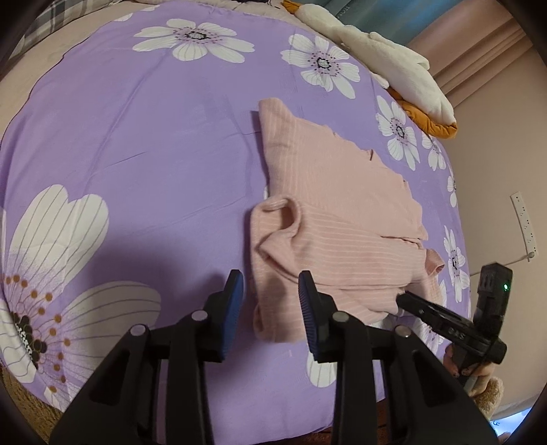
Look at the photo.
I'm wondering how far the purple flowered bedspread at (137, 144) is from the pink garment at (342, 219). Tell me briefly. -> roughly 8.5 inches
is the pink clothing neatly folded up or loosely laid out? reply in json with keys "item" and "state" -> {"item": "pink clothing", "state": "loosely laid out"}
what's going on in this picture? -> a pink garment is lying loosely on a bed with a purple, white-flowered cover, with black gripper fingers at the bottom and another black gripper at the right touching the fabric.
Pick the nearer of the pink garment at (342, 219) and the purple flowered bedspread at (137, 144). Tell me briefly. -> the purple flowered bedspread
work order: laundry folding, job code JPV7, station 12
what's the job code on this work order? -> it's JPV7
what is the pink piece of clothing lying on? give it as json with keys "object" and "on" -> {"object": "pink piece of clothing", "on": "purple bedspread with white flowers"}
